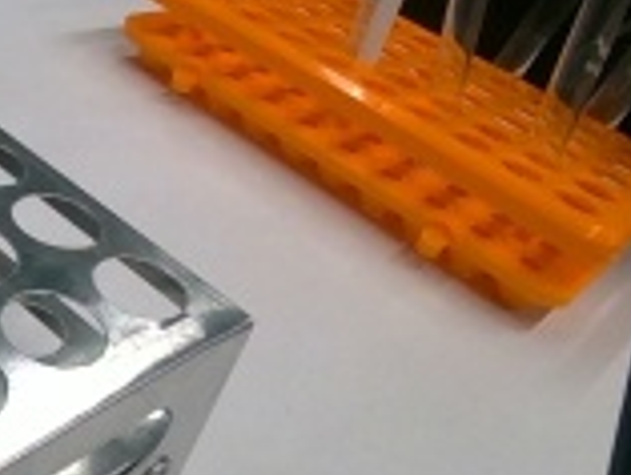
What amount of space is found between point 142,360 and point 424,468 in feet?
0.48

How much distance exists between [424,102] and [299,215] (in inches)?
2.80

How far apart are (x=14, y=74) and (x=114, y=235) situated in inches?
9.24

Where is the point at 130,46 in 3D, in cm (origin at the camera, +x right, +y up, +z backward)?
(-9.6, 9.9, -44.8)

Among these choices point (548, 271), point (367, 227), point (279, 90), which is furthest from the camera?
point (279, 90)

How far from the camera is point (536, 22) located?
1.400 feet

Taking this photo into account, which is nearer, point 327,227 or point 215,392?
point 215,392

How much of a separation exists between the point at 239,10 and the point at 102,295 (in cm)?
27.5

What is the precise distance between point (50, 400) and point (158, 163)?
23.8cm

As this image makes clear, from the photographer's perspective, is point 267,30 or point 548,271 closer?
point 548,271

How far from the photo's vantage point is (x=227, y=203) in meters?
0.35

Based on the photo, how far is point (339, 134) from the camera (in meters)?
0.39

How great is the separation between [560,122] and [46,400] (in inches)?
12.70

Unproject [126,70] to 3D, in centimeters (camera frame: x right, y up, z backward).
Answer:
(-9.2, 8.2, -42.2)

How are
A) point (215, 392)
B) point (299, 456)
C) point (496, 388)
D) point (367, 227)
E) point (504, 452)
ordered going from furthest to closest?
point (367, 227), point (496, 388), point (504, 452), point (299, 456), point (215, 392)

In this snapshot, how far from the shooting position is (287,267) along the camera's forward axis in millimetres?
331

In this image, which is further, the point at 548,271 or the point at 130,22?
the point at 130,22

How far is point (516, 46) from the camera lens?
43.9 centimetres

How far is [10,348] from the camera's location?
0.13m

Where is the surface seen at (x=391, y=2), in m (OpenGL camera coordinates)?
(0.029, 0.099, -0.390)

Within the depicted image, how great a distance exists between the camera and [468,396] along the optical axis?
309 mm

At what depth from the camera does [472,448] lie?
0.940ft

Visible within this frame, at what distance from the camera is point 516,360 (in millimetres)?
340
